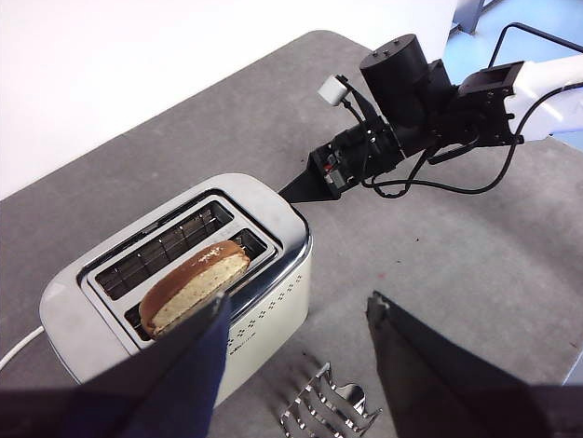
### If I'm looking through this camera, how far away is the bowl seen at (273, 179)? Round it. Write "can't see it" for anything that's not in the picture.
can't see it

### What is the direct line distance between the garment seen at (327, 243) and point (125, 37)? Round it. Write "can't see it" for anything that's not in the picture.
can't see it

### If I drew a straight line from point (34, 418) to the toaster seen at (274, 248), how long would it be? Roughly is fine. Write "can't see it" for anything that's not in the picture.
~368 millimeters

